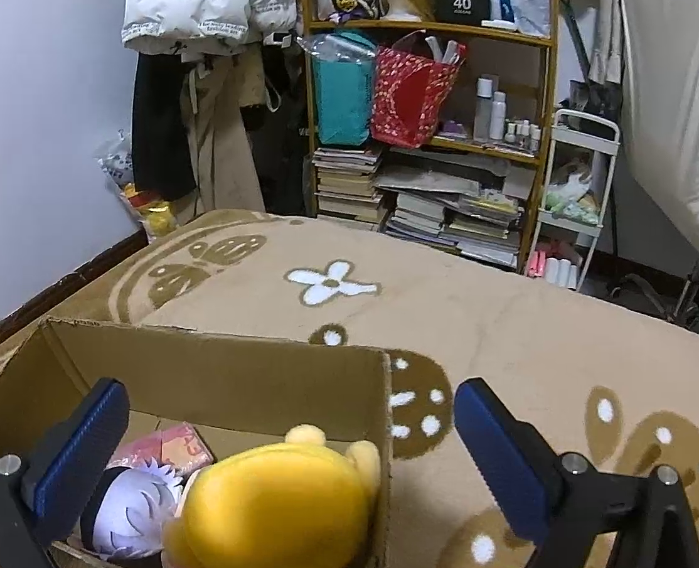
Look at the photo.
> Locate the open cardboard box with one point.
x=231, y=375
> Less than 400 mm from the camera: is that where the yellow plush is?
yes
> Depth of the white cart from the viewer in millimeters? Leave out the unit.
921
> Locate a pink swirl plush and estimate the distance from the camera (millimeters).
not visible
